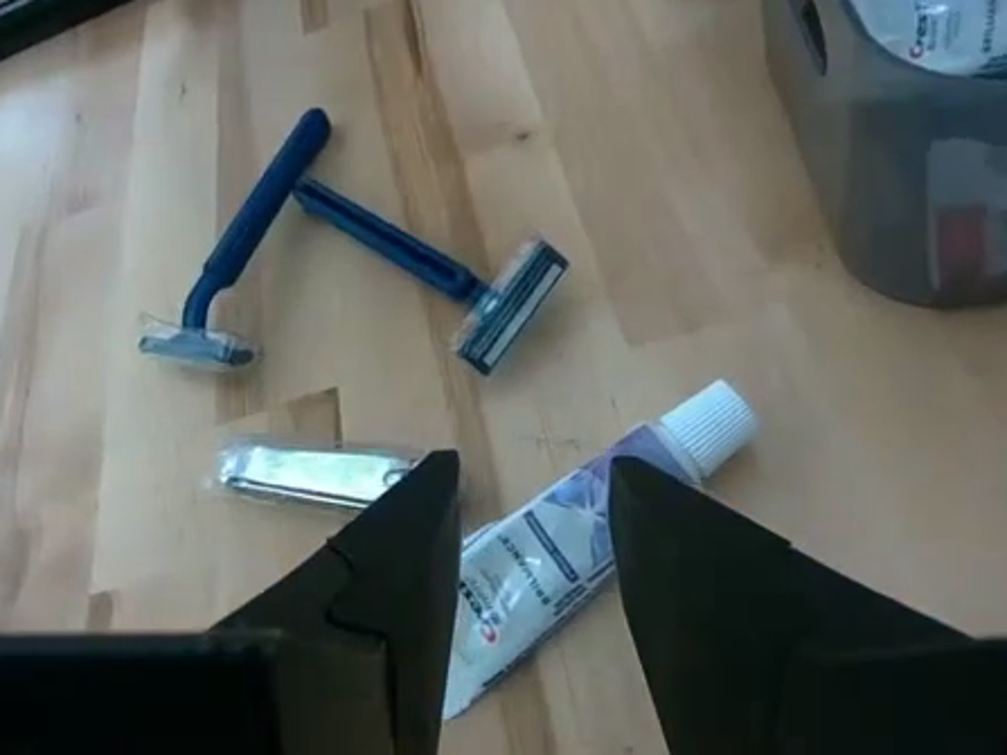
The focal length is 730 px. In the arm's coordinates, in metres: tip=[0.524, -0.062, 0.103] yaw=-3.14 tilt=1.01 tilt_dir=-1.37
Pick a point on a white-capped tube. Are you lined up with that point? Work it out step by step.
White-capped tube: at (564, 551)
Where the gripper would land, going straight down: (612, 625)
Error right in the picture ≈ -0.007 m
Error up in the picture ≈ 0.014 m
Picture right, in the arm's axes = (cos(yaw), sin(yaw)) = (cos(-3.14), sin(-3.14)) = (-1.000, -0.002)
Picture up, in the arm's axes = (-sin(yaw), cos(yaw)) = (0.002, -1.000)
Move = error right × picture right + error up × picture up = -0.007 × (-1.000, -0.002) + 0.014 × (0.002, -1.000) = (0.007, -0.014) m
Target = tip + move = (0.524, -0.062) + (0.007, -0.014) = (0.531, -0.076) m
Length of the move = √(0.007² + (-0.014)²) = 0.016 m
Lined up (within 0.02 m)? 0.016 < 0.02, so yes
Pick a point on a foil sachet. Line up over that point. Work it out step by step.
Foil sachet: at (314, 474)
Where the gripper would land, going straight down: (612, 625)
Error right in the picture ≈ -0.076 m
Error up in the picture ≈ 0.044 m
Picture right, in the arm's axes = (cos(yaw), sin(yaw)) = (cos(-3.14), sin(-3.14)) = (-1.000, -0.002)
Picture up, in the arm's axes = (-sin(yaw), cos(yaw)) = (0.002, -1.000)
Move = error right × picture right + error up × picture up = -0.076 × (-1.000, -0.002) + 0.044 × (0.002, -1.000) = (0.076, -0.044) m
Target = tip + move = (0.524, -0.062) + (0.076, -0.044) = (0.600, -0.106) m
Length of the move = √(0.076² + (-0.044)²) = 0.088 m
Lined up already (within 0.02 m)? 0.088 ≥ 0.02, so no
